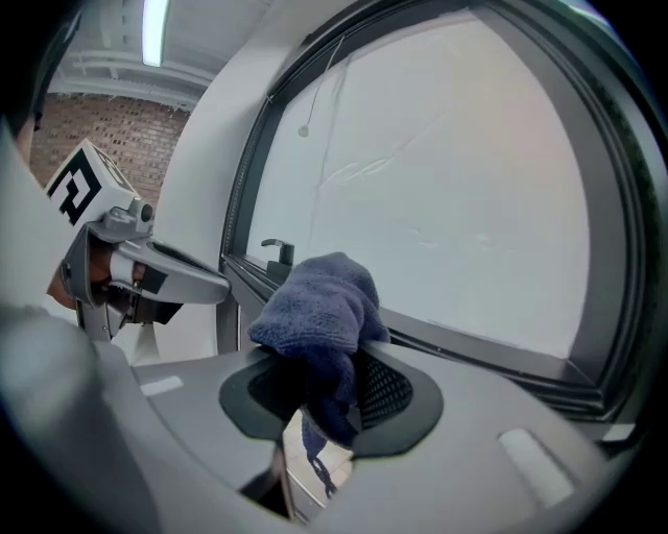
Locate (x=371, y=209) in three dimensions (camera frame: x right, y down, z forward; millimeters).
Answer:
(53, -77, 211)

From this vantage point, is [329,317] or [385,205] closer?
[329,317]

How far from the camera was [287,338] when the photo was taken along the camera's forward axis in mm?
73

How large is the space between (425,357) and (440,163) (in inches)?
7.92

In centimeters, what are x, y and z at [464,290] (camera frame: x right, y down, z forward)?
(12.9, 2.6, 12.7)

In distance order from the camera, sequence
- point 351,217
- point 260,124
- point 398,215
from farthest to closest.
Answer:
point 260,124, point 351,217, point 398,215

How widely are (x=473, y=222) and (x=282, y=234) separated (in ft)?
1.209

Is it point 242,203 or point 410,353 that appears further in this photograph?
point 242,203

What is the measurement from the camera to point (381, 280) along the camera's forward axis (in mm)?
193

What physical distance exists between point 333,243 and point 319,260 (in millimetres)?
149

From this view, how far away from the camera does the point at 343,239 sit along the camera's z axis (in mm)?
240

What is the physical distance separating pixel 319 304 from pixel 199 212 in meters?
0.707

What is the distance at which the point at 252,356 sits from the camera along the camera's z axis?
0.070m

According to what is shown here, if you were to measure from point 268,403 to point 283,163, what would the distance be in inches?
21.55

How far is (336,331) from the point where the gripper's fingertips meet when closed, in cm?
3.5

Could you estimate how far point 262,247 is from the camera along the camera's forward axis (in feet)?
1.512

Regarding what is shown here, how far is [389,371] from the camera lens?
65mm

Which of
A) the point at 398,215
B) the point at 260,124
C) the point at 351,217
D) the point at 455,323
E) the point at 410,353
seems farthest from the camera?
the point at 260,124

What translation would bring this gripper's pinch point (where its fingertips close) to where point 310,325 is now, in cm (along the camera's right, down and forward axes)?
(-0.5, -2.2, -3.1)

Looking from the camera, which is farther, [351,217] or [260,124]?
[260,124]

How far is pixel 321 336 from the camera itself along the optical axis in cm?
7.5

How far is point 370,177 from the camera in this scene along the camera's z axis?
215 millimetres

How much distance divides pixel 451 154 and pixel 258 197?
60.9 centimetres

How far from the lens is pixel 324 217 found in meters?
0.276

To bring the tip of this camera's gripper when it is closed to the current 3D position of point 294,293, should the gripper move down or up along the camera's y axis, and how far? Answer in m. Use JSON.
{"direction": "up", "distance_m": 0.036}

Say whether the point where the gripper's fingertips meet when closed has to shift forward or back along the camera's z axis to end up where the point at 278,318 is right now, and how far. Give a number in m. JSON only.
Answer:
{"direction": "back", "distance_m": 0.027}

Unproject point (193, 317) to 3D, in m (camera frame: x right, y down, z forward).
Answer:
(-0.597, 0.229, 0.524)
